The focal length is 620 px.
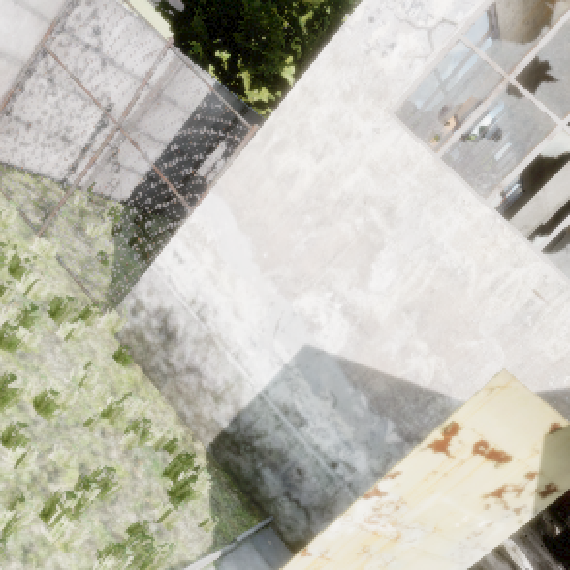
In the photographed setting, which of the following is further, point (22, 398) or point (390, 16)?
point (390, 16)

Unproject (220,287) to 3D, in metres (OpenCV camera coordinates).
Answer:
(-0.99, 0.12, 9.65)

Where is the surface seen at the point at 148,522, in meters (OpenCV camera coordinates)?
(-1.56, 2.73, 6.77)

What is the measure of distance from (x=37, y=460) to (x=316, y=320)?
4147 millimetres

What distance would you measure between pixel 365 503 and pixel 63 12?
9.74 m

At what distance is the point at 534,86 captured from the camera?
15.8 meters

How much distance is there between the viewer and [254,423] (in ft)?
30.2

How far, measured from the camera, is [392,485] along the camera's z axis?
618cm

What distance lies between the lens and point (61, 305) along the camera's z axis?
9388mm

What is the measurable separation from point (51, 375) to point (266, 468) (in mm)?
3330

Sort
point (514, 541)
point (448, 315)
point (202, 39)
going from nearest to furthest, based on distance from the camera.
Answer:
point (448, 315) → point (514, 541) → point (202, 39)

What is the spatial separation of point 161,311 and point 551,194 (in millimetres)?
7535

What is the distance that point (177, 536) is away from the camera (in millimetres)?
7370

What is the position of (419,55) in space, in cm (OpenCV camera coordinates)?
(180, -294, 876)

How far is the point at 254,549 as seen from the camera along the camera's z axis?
8230 millimetres

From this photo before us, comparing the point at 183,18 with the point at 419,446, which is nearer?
the point at 419,446

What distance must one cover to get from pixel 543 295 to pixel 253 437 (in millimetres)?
4561

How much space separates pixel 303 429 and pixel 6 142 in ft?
26.9

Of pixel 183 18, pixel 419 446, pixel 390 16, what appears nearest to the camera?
pixel 419 446

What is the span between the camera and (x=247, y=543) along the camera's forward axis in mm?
8217

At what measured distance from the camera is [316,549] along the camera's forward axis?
6.39 meters

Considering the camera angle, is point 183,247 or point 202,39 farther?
point 202,39

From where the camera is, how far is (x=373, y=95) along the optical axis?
29.4 feet
